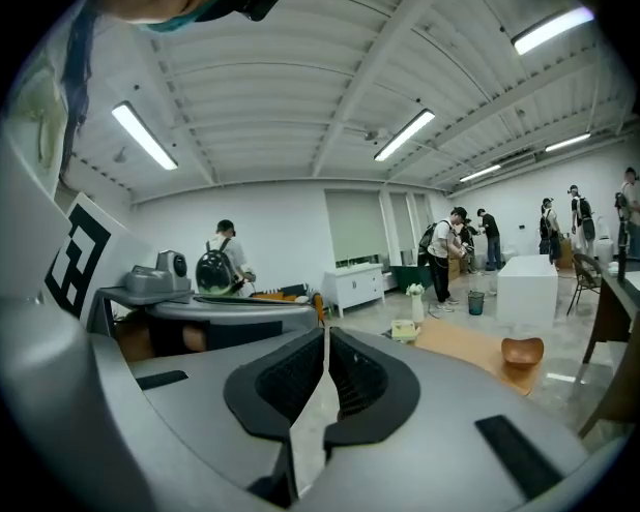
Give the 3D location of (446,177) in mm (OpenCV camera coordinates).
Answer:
(3386, -2114, 3195)

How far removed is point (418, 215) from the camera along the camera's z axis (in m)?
4.001

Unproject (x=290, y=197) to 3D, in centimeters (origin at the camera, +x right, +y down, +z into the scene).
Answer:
(-58.8, -116.6, 295.8)

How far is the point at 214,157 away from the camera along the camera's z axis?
79.23 inches

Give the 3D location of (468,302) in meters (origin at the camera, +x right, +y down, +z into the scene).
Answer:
(2.047, 0.660, 1.610)

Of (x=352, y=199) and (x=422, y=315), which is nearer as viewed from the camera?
(x=422, y=315)

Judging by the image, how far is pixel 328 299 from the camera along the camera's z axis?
299.2cm

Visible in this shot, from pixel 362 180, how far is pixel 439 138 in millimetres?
1866

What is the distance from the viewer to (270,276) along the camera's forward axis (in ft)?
9.244

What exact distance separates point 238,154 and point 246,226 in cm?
124.6

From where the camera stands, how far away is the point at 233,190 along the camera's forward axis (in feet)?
8.779

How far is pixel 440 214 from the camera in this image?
4045 mm

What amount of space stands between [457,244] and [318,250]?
2399 millimetres

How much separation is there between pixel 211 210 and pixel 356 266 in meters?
2.985

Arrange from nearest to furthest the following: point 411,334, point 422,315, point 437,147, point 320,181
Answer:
1. point 411,334
2. point 422,315
3. point 437,147
4. point 320,181

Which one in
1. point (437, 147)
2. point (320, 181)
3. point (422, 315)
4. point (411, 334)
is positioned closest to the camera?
point (411, 334)

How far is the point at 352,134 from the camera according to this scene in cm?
200.9

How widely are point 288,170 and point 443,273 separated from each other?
10.924ft

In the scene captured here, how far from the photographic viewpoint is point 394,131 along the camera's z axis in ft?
6.322

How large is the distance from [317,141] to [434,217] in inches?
156.85

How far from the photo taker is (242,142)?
1.861 meters

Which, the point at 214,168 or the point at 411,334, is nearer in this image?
the point at 411,334

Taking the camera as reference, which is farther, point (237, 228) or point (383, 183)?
point (383, 183)
